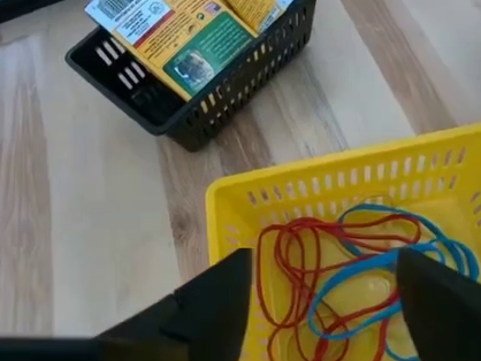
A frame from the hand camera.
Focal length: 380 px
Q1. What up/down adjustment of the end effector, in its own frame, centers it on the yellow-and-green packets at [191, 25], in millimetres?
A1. 78 mm up

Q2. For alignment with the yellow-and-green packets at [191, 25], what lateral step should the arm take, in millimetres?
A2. 77 mm to the left

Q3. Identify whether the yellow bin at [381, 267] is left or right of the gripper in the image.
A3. right

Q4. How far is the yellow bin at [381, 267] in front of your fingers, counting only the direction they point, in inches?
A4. roughly 3.4 in

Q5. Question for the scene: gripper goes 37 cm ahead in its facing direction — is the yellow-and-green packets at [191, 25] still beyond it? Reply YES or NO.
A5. NO

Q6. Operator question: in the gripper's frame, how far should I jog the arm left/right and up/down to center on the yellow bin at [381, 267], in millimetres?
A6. 41 mm to the right, then 53 mm down

